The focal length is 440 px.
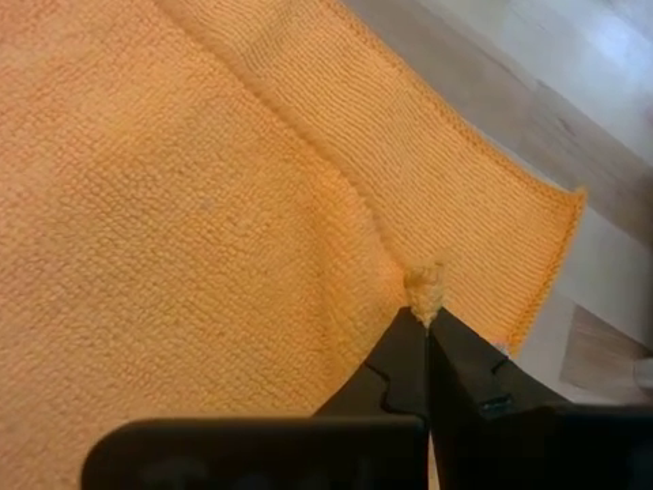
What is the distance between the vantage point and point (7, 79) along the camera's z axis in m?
0.125

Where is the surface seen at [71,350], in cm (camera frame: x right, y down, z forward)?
(-6.2, 2.6, 11.5)

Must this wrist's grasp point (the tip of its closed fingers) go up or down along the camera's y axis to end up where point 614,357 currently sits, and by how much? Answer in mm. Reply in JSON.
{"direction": "down", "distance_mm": 26}

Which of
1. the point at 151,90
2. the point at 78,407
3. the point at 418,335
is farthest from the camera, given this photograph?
the point at 151,90

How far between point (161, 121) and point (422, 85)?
0.094 m

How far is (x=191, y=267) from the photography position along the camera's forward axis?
0.418 feet

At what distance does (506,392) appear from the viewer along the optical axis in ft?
0.202

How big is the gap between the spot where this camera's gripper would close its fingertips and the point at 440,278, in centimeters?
4.3

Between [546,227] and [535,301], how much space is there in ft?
0.103

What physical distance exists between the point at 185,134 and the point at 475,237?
4.04 inches

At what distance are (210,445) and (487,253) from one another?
0.456 ft

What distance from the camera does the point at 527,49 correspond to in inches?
7.48

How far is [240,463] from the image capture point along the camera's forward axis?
3.6cm

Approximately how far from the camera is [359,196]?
0.480 ft

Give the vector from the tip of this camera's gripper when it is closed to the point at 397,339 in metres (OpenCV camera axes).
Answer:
(-0.008, -0.001, -0.024)

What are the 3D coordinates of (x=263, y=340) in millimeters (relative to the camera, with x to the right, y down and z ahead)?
(-18, 27, 128)

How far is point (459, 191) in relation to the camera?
16.0cm

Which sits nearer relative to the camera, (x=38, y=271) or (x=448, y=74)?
(x=38, y=271)

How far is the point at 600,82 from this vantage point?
7.97 inches

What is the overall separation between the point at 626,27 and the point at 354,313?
22.2 cm

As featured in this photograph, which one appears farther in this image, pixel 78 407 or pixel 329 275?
pixel 329 275

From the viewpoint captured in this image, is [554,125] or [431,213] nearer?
[431,213]

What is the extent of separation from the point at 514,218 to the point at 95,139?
0.142 meters

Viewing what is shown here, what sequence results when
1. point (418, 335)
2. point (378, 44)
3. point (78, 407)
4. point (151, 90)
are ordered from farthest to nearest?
point (378, 44) → point (151, 90) → point (78, 407) → point (418, 335)

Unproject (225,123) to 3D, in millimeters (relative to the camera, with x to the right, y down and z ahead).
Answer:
(-31, -38, 140)

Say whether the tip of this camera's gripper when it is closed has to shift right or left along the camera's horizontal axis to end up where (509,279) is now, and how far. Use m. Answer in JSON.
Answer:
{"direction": "right", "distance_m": 0.046}

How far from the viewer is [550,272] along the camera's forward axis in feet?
0.530
